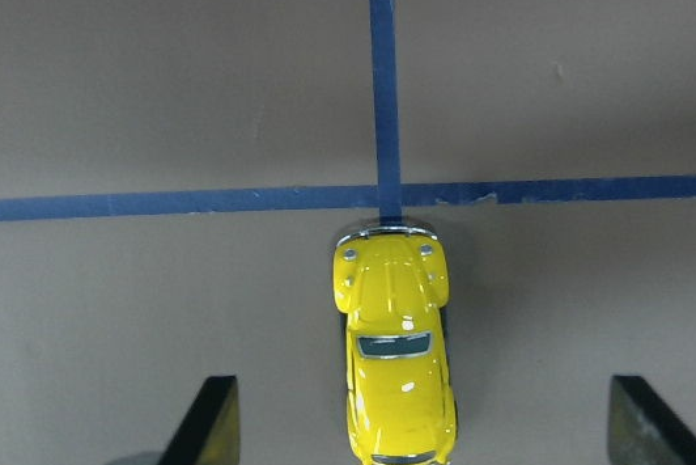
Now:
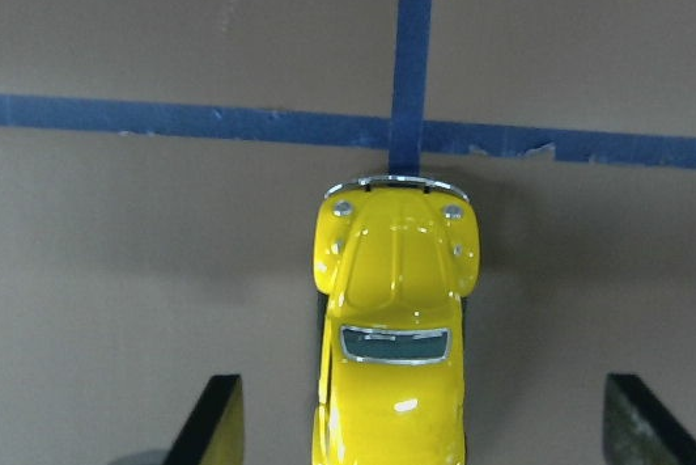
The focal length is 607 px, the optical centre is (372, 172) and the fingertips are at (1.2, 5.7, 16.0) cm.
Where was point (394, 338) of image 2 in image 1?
[394, 341]
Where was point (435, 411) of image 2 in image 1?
[426, 388]
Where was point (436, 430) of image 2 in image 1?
[428, 400]
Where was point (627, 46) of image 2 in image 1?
[539, 119]
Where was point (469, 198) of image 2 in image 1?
[438, 237]
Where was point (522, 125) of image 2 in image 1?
[471, 181]
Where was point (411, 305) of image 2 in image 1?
[403, 317]
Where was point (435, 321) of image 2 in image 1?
[420, 326]
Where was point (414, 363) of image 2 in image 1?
[409, 356]
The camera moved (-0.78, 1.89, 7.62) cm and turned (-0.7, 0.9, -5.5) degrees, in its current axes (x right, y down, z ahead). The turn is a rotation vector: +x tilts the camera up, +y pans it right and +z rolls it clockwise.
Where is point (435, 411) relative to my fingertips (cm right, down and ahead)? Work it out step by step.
Match in image 1: (426, 388)
Lens distortion: small
Corrected for the turn = (426, 388) rotated by (0.7, -0.9, 5.5) degrees = (396, 383)
Disparity in x = 396 - 435 = -39 px
Pixels from centre = 396 - 372 = 24 px
Depth = (focal length · move right - pixels from centre · move ahead) / disparity = (607 · (-0.78) - 24 · 7.62) / (-39) = (-473.46 - 182.88) / (-39) = -656.34 / (-39) = 16.8 cm
Right of the camera = (x - centre x) · depth / focal length = (435 - 372) · 16.8 / 607 = 1.7 cm
Down from the camera = (y - centre y) · depth / focal length = (411 - 172) · 16.8 / 607 = 6.6 cm
From the fingertips = (right, down, depth) - fingertips = (1.7, 6.6, 16.8) - (1.2, 5.7, 16.0) = (0.5, 0.9, 0.8) cm
Is that point where the fingertips would close? maybe
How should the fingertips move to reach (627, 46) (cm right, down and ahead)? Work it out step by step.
Match in image 1: (539, 119)
Lens distortion: small
Corrected for the turn = (539, 119) rotated by (0.7, -0.9, 5.5) degrees = (534, 128)
Disparity in x = 534 - 627 = -93 px
Pixels from centre = 534 - 372 = 162 px
Depth = (focal length · move right - pixels from centre · move ahead) / disparity = (607 · (-0.78) - 162 · 7.62) / (-93) = (-473.46 - 1234.44) / (-93) = -1707.9 / (-93) = 18.4 cm
Right of the camera = (x - centre x) · depth / focal length = (627 - 372) · 18.4 / 607 = 7.7 cm
Down from the camera = (y - centre y) · depth / focal length = (46 - 172) · 18.4 / 607 = -3.8 cm
From the fingertips = (right, down, depth) - fingertips = (7.7, -3.8, 18.4) - (1.2, 5.7, 16.0) = (6.5, -9.5, 2.4) cm
Is that point where the fingertips would close? no
